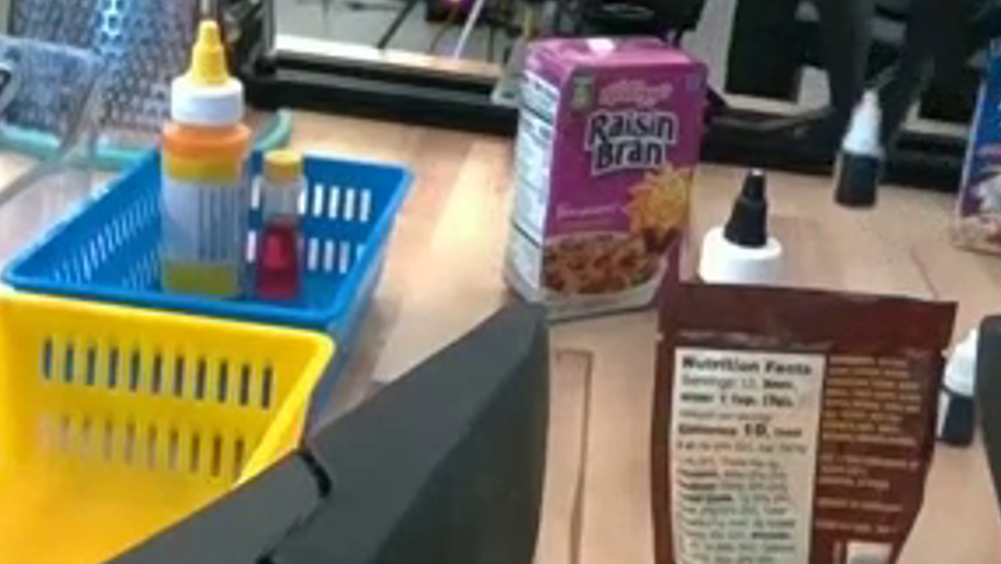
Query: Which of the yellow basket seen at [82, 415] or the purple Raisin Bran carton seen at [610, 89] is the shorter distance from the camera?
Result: the yellow basket
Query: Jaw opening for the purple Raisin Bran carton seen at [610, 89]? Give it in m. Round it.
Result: 0.09 m
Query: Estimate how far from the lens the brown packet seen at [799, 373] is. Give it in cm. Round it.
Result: 29 cm
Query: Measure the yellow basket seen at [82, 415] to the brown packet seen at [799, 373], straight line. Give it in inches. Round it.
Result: 9 in
